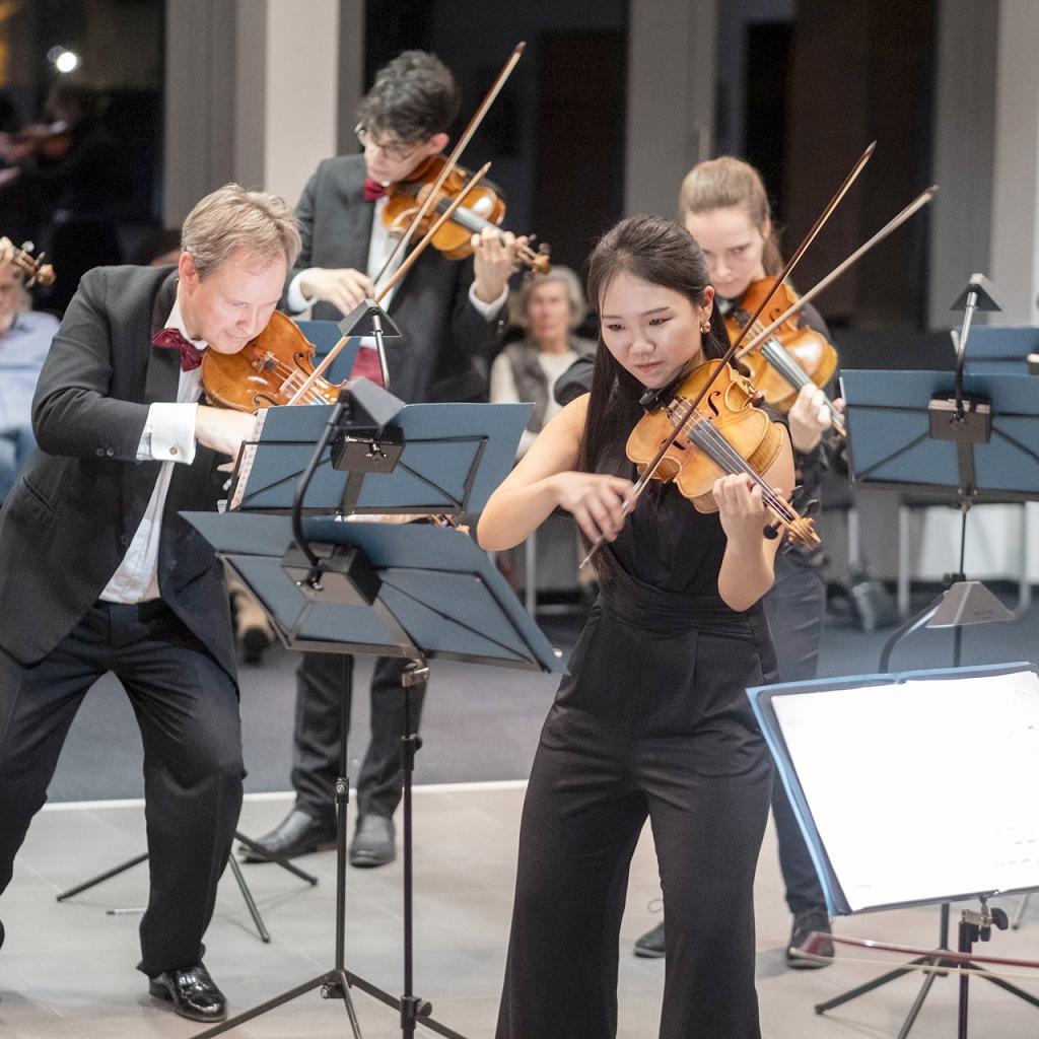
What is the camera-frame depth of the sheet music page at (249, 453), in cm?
528.9
